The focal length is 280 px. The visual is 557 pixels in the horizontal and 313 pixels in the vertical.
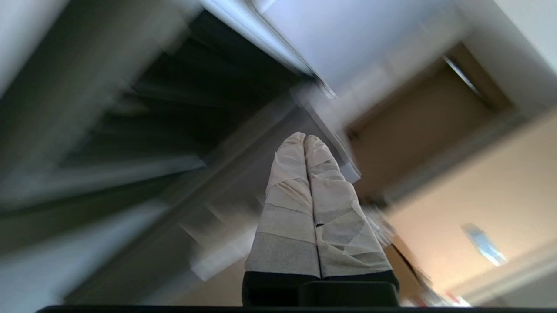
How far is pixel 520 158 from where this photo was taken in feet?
3.317

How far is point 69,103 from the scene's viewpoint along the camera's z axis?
29.0cm

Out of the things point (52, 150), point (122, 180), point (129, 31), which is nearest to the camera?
point (129, 31)

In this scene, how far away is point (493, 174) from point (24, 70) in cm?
125.1

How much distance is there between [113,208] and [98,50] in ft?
1.027

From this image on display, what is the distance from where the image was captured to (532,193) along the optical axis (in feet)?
3.312

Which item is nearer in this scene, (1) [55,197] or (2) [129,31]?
(2) [129,31]

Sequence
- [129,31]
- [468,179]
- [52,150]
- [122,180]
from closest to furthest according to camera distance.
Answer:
[129,31]
[52,150]
[122,180]
[468,179]

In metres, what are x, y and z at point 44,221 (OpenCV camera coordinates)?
(-0.328, 0.088, 0.397)

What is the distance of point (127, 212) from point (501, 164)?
117.5 centimetres

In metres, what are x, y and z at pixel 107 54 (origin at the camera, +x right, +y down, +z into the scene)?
(-0.166, -0.101, 0.275)

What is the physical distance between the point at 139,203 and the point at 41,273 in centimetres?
17.2

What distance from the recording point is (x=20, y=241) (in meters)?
0.361

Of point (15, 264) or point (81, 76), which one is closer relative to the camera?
point (81, 76)

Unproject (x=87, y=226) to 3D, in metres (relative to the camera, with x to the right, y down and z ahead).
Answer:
(-0.295, 0.105, 0.437)

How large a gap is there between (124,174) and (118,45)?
0.306 meters

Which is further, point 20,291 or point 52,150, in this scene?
point 20,291

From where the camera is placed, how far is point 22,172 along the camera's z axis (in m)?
0.329

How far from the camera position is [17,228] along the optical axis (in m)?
0.367

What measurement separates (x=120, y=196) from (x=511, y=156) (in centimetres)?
122.1

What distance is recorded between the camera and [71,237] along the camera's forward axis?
408 millimetres

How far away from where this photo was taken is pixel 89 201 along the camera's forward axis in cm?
46.4

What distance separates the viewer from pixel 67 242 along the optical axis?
1.326 feet
